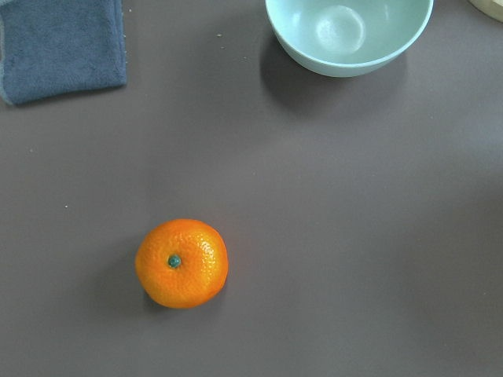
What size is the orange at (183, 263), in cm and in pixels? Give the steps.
Real span ≈ 7.0 cm
Edge pixels: (135, 263), (227, 263)
Span in pixels = 227 - 135 = 92 px
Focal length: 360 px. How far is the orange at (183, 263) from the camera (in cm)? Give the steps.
Depth = focal length · real span / span in pixels = 360 · 7.0 / 92 = 27.4 cm
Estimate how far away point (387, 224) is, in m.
0.32
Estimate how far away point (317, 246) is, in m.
0.32
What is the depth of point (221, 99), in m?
0.35
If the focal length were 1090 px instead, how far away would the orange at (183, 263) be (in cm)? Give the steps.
Depth = focal length · real span / span in pixels = 1090 · 7.0 / 92 = 82.9 cm
